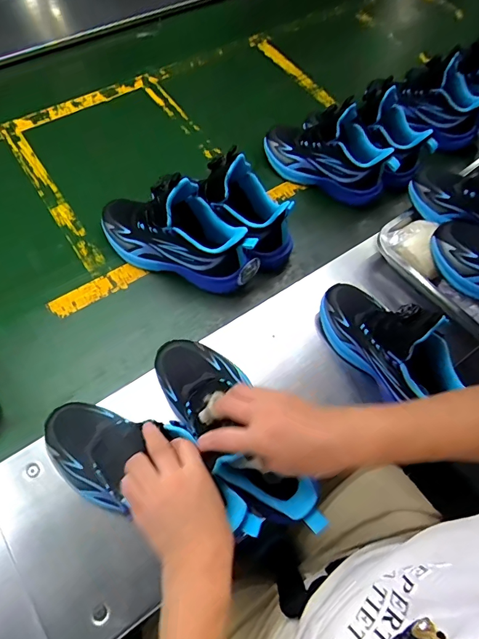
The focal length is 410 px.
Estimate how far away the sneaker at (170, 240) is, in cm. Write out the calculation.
Edge pixels: (125, 199), (228, 293)
Physical span parallel to the image plane ≈ 20.3 cm
Apparent span = √((228 − 125)² + (293 − 199)²) = 139 px
Distance = focal length × physical span ÷ apparent span = 410 × 20.3 ÷ 139 = 59.9 cm
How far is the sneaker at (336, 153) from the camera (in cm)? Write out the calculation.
Edge pixels: (264, 153), (393, 153)
Physical span parallel to the image plane ≈ 21.7 cm
Apparent span = 393 − 264 = 129 px
Distance = focal length × physical span ÷ apparent span = 410 × 21.7 ÷ 129 = 69.0 cm
